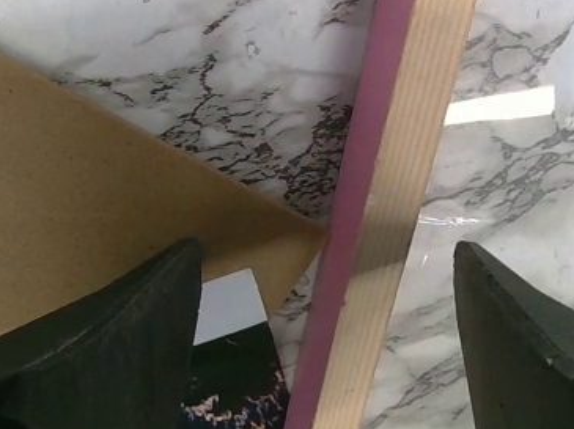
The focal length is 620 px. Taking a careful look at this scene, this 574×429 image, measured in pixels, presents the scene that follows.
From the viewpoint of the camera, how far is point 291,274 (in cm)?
16.9

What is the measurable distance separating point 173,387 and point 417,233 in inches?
3.25

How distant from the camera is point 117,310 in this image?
104 millimetres

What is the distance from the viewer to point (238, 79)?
145 mm

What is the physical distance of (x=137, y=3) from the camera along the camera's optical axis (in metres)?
0.133

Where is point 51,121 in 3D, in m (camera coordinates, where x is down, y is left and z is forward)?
(-0.020, 0.051, 0.138)

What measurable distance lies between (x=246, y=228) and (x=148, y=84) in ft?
0.142

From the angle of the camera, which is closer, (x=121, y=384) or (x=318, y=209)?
(x=121, y=384)

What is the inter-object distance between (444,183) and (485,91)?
28 millimetres

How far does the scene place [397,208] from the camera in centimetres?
14.4

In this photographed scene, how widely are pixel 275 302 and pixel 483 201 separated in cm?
6.7

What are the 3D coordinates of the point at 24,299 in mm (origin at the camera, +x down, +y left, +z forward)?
(20, 62, 155)

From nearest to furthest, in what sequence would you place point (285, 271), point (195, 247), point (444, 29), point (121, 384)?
point (121, 384) < point (444, 29) < point (195, 247) < point (285, 271)

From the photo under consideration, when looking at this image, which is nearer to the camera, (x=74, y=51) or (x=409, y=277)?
(x=74, y=51)

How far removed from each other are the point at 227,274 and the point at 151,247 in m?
0.021

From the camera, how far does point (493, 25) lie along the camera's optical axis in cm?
15.4

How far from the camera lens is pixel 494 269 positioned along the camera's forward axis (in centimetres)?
11.8

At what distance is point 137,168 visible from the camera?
5.77 inches

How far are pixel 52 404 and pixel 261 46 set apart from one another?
3.58 inches

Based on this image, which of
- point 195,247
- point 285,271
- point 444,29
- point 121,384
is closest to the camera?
point 121,384

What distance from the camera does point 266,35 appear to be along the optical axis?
0.142 meters

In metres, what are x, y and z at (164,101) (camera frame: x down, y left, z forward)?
(-0.026, 0.028, 0.143)
